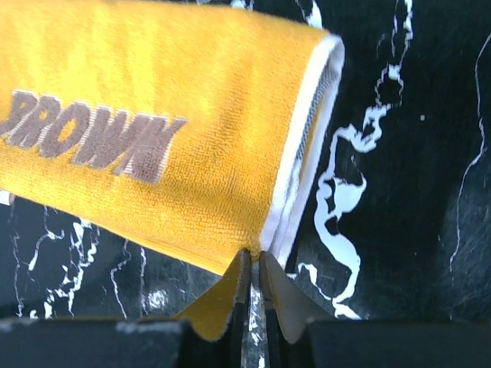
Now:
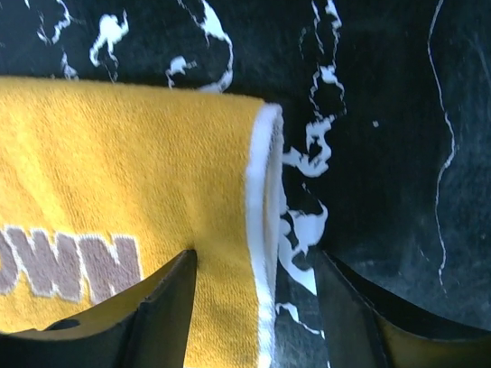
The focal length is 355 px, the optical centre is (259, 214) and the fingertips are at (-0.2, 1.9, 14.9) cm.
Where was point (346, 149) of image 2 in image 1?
[393, 133]
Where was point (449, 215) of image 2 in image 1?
[468, 207]
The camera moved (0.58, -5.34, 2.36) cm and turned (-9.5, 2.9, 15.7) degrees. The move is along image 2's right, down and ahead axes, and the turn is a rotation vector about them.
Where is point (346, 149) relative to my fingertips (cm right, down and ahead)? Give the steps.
Same point in image 1: (393, 133)
Lens distortion: small
Without the rotation = (393, 133) rotated by (9.5, -2.9, -15.7) degrees = (344, 37)
Shift in y = 37 - 149 = -112 px
Pixels from centre = 37 - 214 = -177 px
Depth = (focal length × move down - pixels from centre × move ahead) / shift = (355 × (-5.34) - (-177) × 2.36) / (-112) = (-1895.7 - (-417.72)) / (-112) = -1477.98 / (-112) = 13.2 cm
Right of the camera = (x - centre x) × depth / focal length = (346 - 259) × 13.2 / 355 = 3.2 cm
Down from the camera = (y - centre y) × depth / focal length = (149 - 214) × 13.2 / 355 = -2.4 cm
From the fingertips = (right, down, depth) - fingertips = (3.2, -2.4, 13.2) - (-0.2, 1.9, 14.9) = (3.4, -4.3, -1.7) cm
Would closing now pinch that exact spot? no
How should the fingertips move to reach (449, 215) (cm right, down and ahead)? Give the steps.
Same point in image 1: (468, 207)
Lens distortion: small
Without the rotation = (468, 207) rotated by (9.5, -2.9, -15.7) degrees = (433, 95)
Shift in y = 95 - 215 = -120 px
Pixels from centre = 95 - 214 = -119 px
Depth = (focal length × move down - pixels from centre × move ahead) / shift = (355 × (-5.34) - (-119) × 2.36) / (-120) = (-1895.7 - (-280.84)) / (-120) = -1614.86 / (-120) = 13.5 cm
Right of the camera = (x - centre x) × depth / focal length = (449 - 259) × 13.5 / 355 = 7.2 cm
Down from the camera = (y - centre y) × depth / focal length = (215 - 214) × 13.5 / 355 = 0.0 cm
From the fingertips = (right, down, depth) - fingertips = (7.2, 0.0, 13.5) - (-0.2, 1.9, 14.9) = (7.4, -1.9, -1.4) cm
Would closing now pinch that exact spot? no
